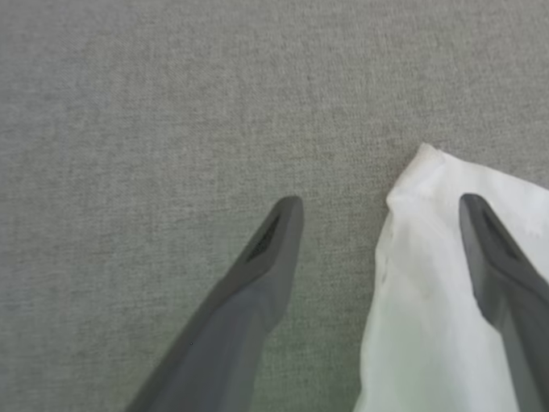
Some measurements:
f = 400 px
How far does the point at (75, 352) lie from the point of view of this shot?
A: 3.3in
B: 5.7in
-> B: 5.7in
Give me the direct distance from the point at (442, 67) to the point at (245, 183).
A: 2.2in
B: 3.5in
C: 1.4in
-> B: 3.5in
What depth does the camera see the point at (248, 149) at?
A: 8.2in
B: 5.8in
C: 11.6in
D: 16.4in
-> B: 5.8in
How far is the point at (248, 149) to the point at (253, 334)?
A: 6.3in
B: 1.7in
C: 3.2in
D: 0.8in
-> C: 3.2in
